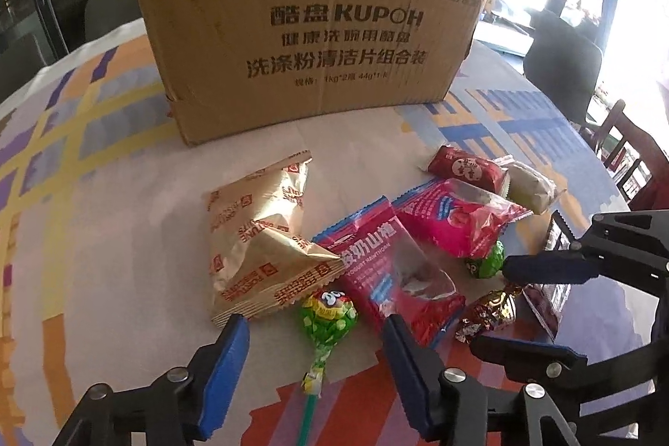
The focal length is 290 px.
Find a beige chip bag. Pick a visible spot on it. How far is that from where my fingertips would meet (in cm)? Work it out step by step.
Where the fingertips would meet: at (314, 321), depth ≈ 13.1 cm
Beige chip bag: at (262, 266), depth ≈ 11.9 cm
Forward = object depth − fingertip depth = 11.9 − 13.1 = -1.2 cm
Right of the fingertips ≈ -2.2 cm
Down from the fingertips ≈ -2.6 cm
Straight-line distance = √(forward² + right² + down²) = √((-1.2)² + (-2.2)² + (-2.6)²) = 3.6 cm
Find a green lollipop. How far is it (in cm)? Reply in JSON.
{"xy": [330, 315], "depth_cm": 11.6}
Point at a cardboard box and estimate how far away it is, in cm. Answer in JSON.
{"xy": [267, 25], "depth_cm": 12.2}
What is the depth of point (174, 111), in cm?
15.1
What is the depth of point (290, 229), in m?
0.125
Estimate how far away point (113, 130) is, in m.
0.197
